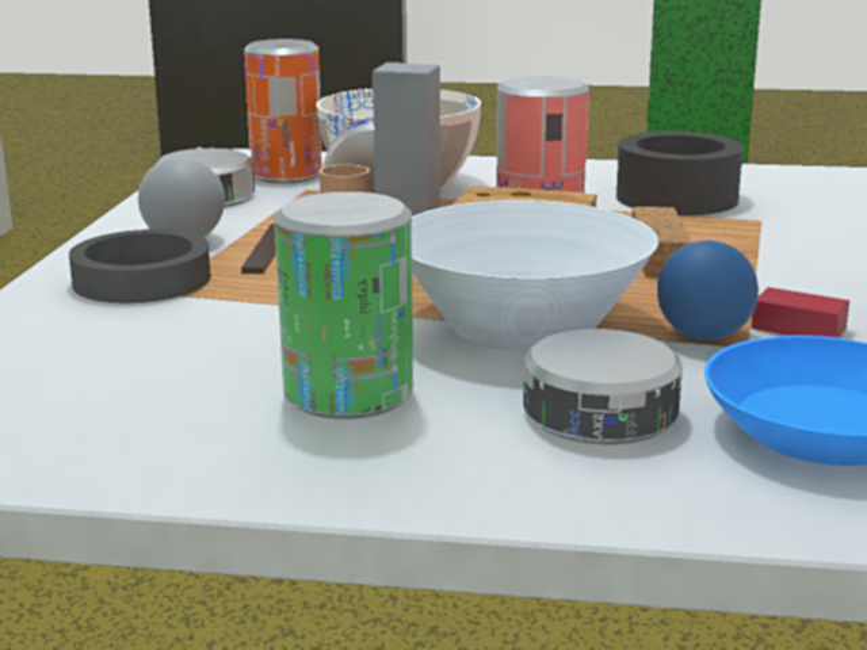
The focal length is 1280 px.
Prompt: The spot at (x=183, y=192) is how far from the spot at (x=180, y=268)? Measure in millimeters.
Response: 104

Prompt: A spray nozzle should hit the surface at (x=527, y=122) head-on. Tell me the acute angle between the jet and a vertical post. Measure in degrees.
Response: 90

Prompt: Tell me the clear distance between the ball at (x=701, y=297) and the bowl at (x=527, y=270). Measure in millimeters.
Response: 11

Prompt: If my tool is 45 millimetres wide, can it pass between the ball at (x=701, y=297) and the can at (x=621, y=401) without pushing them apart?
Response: Yes.

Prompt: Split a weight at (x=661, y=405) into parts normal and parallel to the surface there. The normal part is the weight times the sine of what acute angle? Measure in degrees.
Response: 0

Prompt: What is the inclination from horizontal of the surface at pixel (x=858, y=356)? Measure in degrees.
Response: 57

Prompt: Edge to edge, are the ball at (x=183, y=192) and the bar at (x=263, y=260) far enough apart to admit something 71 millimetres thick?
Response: No.

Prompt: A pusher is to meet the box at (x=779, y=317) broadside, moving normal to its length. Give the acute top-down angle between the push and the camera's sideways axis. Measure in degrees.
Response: 60

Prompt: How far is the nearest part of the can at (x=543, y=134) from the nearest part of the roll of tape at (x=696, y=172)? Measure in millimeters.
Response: 42

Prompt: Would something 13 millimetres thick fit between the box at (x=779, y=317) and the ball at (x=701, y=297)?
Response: No.

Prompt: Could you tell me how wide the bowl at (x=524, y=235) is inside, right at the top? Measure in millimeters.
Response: 164

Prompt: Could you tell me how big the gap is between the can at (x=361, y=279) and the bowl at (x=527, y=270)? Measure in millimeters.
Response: 33

